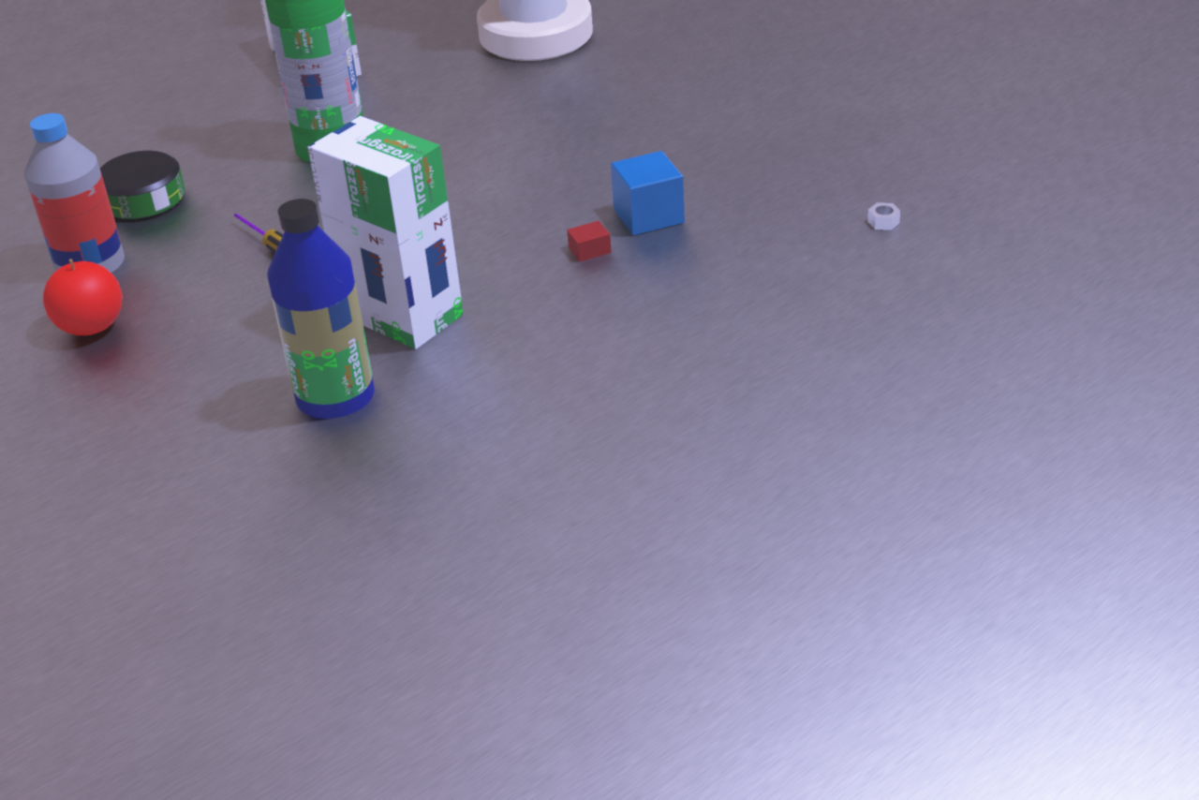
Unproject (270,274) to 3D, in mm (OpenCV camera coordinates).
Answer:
(-260, -99, 1285)

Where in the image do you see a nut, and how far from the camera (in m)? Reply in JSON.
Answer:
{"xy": [883, 215], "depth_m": 1.514}

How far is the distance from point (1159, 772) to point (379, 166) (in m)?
0.742

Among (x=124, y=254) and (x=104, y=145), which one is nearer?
(x=124, y=254)

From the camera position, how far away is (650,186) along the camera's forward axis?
4.960ft

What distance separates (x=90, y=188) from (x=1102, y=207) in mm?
938

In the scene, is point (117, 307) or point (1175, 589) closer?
point (1175, 589)

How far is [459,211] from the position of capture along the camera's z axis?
1.592 metres

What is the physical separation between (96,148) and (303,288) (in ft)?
1.925

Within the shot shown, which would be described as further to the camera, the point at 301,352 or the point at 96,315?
the point at 96,315

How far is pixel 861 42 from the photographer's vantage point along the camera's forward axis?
182.2cm

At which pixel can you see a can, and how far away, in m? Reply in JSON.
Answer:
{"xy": [142, 185], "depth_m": 1.599}

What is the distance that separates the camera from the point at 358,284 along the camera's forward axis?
1418 millimetres

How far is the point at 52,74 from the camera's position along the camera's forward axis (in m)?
1.882

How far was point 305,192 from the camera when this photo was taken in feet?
5.374

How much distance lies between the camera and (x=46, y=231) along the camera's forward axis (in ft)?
4.953

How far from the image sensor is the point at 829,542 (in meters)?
1.197

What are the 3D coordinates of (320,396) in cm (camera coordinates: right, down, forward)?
(-22.8, -0.3, 133.4)

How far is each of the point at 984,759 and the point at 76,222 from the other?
0.945m
